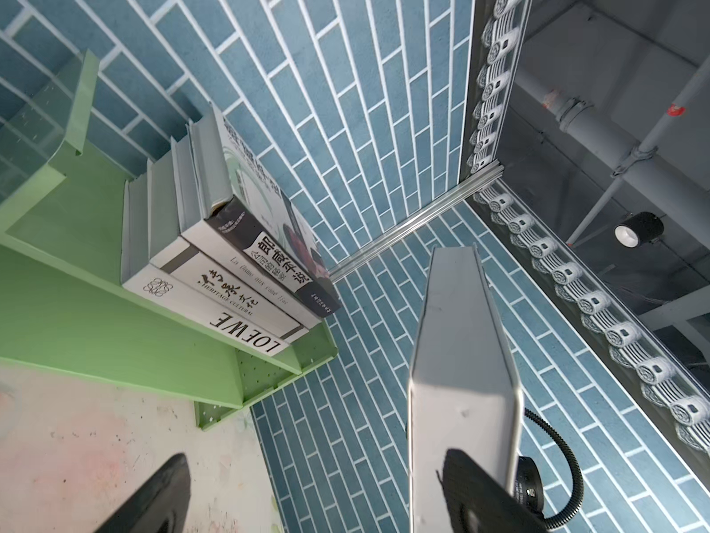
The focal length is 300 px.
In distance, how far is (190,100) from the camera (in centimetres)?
41.0

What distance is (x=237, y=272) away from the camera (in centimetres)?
33.0

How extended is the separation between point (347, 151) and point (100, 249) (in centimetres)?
46.7

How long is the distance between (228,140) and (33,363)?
12.67 inches

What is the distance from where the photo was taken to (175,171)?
322 mm

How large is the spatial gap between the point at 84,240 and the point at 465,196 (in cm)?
90.8

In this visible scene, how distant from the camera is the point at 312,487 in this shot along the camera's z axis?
0.772 metres

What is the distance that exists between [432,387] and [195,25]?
450 millimetres

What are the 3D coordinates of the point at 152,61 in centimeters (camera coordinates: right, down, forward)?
(-25.2, -23.6, 35.8)

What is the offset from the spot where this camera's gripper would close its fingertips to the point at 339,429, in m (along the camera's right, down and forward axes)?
(-0.033, 0.371, 0.719)

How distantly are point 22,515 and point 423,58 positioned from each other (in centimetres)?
83.5

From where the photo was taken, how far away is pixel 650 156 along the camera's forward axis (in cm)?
202.1

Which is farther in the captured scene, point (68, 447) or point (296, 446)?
point (296, 446)

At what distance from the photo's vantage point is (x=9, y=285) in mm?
303

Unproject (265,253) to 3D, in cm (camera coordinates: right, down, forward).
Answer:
(-10.4, -1.2, 33.2)

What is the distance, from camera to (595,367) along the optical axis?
0.717m

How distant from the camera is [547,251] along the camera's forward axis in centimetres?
82.6

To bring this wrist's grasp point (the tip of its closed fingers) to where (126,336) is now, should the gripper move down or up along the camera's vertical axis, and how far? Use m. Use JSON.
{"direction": "down", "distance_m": 0.044}

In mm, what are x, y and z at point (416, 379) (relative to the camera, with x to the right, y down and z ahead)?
(25, 44, 125)

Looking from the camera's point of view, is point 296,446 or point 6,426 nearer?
point 6,426

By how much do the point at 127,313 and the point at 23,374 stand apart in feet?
0.499

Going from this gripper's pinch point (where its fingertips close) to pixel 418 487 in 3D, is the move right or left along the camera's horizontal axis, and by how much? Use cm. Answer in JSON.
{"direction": "right", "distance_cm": 4.3}

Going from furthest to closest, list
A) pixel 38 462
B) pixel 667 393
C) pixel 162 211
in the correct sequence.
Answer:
pixel 667 393 > pixel 38 462 > pixel 162 211

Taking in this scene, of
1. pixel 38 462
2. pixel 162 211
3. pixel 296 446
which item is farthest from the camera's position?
pixel 296 446

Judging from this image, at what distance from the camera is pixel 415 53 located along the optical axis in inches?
21.23

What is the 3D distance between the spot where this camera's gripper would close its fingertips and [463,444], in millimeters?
69

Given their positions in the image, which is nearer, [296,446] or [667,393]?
[667,393]
